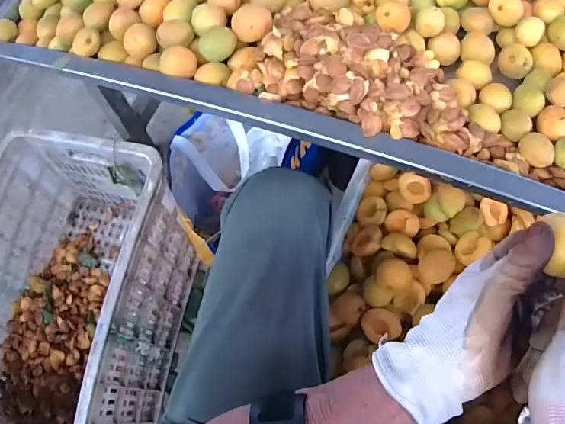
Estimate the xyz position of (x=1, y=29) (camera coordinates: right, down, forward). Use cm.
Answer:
(-46.1, -28.2, 60.6)

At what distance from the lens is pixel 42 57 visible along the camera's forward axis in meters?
0.56

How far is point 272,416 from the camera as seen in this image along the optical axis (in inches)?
10.85

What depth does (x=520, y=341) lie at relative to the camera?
0.28m

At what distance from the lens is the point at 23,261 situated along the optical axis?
84.1cm

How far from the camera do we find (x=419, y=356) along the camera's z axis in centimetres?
26.1

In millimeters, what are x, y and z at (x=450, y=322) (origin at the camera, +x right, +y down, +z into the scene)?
(98, 66, 260)

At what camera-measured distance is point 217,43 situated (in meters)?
0.51

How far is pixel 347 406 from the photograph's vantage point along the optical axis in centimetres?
27.1

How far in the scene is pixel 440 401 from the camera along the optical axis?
0.840 feet

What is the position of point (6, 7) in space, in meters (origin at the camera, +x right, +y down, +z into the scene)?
(-0.485, -0.337, 0.637)

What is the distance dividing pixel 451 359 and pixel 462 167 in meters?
0.23

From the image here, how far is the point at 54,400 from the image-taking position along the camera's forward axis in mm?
781
